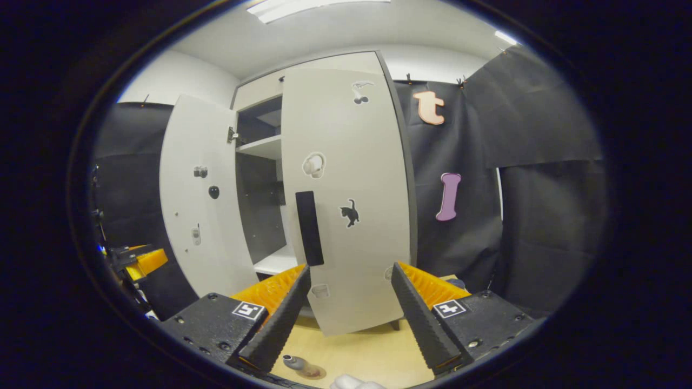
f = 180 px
1. How far away does the surface at (243,115) sit from the point where this was shot? Don't use digits.
eighteen inches
2. For this image, determine the depth of the surface at (370,185). Don't use digits.
fourteen inches
3. The surface at (243,183) is how far from the camera? Don't use digits.
nineteen inches
